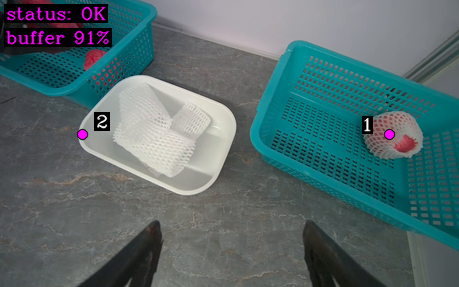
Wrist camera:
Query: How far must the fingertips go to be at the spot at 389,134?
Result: 36.3 cm.
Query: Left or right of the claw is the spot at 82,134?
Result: Left.
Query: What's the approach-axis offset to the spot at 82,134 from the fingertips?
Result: 17.1 cm.
